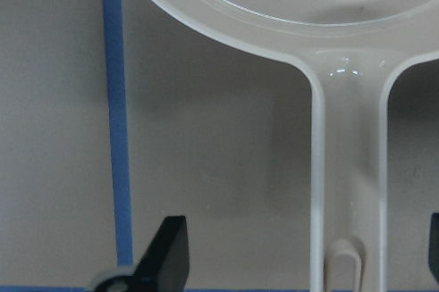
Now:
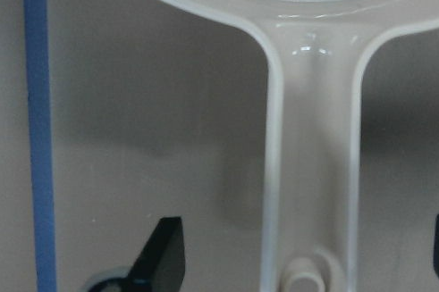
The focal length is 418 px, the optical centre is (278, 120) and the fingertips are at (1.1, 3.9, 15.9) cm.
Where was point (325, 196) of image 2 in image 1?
[358, 192]
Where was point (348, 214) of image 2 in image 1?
[377, 207]
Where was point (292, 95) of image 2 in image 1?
[331, 111]
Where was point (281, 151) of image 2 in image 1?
[324, 157]
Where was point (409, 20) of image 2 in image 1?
[425, 47]
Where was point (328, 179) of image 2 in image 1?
[360, 178]
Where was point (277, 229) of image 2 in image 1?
[323, 218]
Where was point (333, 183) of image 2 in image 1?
[364, 182]
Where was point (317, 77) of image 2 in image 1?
[351, 94]
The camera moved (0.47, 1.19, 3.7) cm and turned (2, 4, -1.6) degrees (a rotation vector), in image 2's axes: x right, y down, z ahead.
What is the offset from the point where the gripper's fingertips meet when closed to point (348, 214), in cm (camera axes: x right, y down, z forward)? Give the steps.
Same point in image 1: (377, 207)
Lens distortion: small
Without the rotation = (377, 207) rotated by (-2, -4, 1.6) degrees = (345, 223)
Parallax in y = 223 - 214 = 9 px, too small to triangulate
Depth by eye: about 17.2 cm
Right of the camera = (x - centre x) * depth / focal length = (348 - 278) * 17.2 / 418 = 2.9 cm
Down from the camera = (y - centre y) * depth / focal length = (214 - 120) * 17.2 / 418 = 3.9 cm
From the fingertips = (right, down, depth) - fingertips = (2.9, 3.9, 17.2) - (1.1, 3.9, 15.9) = (1.8, 0.0, 1.3) cm
If I closed now, would that point be between the fingertips? maybe
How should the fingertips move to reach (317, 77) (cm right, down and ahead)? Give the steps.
Same point in image 1: (351, 94)
Lens distortion: small
Without the rotation = (351, 94) rotated by (-2, -4, 1.6) degrees = (322, 110)
Parallax in y = 110 - 77 = 33 px
Pixels from centre = 110 - 120 = -10 px
Depth = (focal length * move down - pixels from centre * move ahead) / parallax = (418 * 1.19 - (-10) * 3.7) / 33 = (497.42 - (-37)) / 33 = 534.42 / 33 = 16.2 cm
Right of the camera = (x - centre x) * depth / focal length = (317 - 278) * 16.2 / 418 = 1.5 cm
Down from the camera = (y - centre y) * depth / focal length = (77 - 120) * 16.2 / 418 = -1.7 cm
From the fingertips = (right, down, depth) - fingertips = (1.5, -1.7, 16.2) - (1.1, 3.9, 15.9) = (0.4, -5.6, 0.3) cm
If I closed now, would that point be between the fingertips? no
